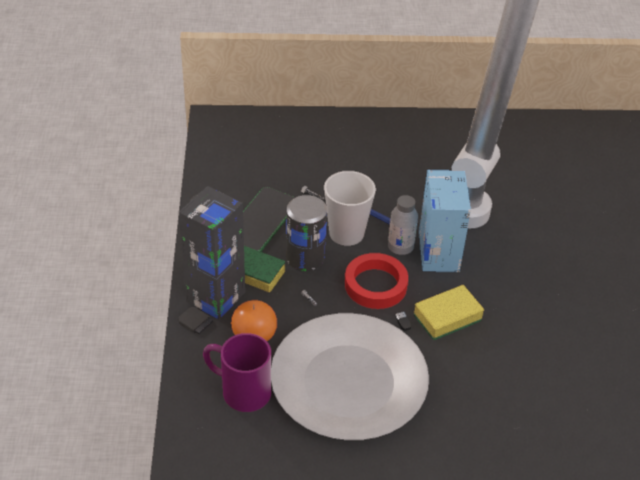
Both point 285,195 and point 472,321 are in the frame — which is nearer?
point 472,321

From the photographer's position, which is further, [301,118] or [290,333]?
[301,118]

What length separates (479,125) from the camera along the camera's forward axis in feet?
5.566

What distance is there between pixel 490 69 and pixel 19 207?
187.8cm

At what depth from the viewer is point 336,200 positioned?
1802 millimetres

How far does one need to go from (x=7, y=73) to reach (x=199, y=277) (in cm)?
221.1

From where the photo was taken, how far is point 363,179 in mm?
1772

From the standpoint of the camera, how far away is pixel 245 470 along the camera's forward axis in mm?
1472

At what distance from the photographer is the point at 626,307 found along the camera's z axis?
1.718 m

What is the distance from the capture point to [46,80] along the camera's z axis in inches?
138.94

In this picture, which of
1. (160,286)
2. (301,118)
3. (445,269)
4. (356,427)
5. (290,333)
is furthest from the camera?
(160,286)

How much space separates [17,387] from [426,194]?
1.370 meters

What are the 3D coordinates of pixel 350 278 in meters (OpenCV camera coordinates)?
(0.051, 0.064, 1.711)

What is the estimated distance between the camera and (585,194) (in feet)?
6.282

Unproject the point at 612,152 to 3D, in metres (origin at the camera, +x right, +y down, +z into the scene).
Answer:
(0.570, -0.170, 2.004)

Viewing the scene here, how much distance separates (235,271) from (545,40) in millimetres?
797

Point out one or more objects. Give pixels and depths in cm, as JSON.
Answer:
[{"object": "mug", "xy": [243, 384], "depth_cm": 149.5}, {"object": "can", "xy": [306, 233], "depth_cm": 168.4}]

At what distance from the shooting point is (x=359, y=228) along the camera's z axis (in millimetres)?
1771
